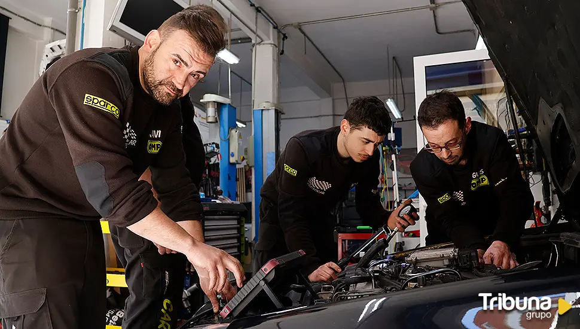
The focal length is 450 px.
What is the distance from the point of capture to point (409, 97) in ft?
35.9

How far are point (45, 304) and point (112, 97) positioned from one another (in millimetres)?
623

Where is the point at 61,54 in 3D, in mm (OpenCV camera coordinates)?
(-1953, -945, 3885)

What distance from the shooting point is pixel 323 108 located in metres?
11.2

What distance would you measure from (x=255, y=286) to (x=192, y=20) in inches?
32.6

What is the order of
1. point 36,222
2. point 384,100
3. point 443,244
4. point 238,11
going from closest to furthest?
1. point 36,222
2. point 443,244
3. point 238,11
4. point 384,100

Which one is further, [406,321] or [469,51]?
[469,51]

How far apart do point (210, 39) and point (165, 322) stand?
4.82 ft

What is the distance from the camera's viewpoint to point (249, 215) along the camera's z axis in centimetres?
705

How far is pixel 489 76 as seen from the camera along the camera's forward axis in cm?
425

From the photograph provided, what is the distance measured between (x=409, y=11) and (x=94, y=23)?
16.5 feet

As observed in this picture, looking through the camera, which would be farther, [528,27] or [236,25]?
[236,25]

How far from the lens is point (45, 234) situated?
137 centimetres

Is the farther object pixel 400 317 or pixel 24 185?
pixel 24 185

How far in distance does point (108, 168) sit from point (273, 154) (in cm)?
537

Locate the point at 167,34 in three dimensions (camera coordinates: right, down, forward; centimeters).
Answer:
(-39, -41, 143)

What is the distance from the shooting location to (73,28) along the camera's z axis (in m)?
3.67

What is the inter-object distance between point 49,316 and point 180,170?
692 millimetres

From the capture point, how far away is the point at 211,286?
1281mm

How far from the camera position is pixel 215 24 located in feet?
4.83

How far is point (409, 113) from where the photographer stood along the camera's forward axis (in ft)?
35.7

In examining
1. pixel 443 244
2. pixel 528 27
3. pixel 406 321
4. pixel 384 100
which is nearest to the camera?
pixel 406 321

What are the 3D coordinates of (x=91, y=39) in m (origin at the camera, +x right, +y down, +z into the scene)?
(-1.60, -1.01, 3.67)
